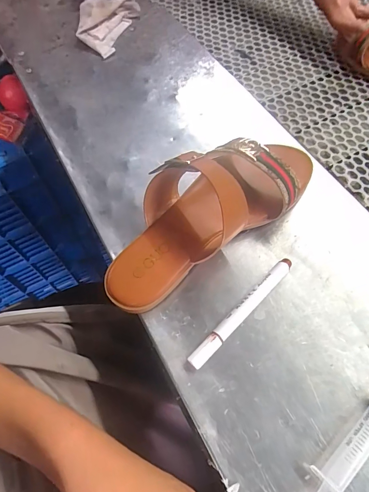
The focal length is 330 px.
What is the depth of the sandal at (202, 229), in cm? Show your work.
Opposite edges: (105, 292), (304, 152)
True size across the view ≈ 22.2 cm
Size in pixels = √((304 − 105)² + (292 − 152)²) = 243 px
Depth = focal length × true size / size in pixels = 330 × 22.2 / 243 = 30.1 cm
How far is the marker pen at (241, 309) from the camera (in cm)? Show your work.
Opposite edges: (290, 260), (191, 365)
True size across the view ≈ 12.5 cm
Size in pixels = √((290 − 191)² + (365 − 260)²) = 144 px
Depth = focal length × true size / size in pixels = 330 × 12.5 / 144 = 28.6 cm
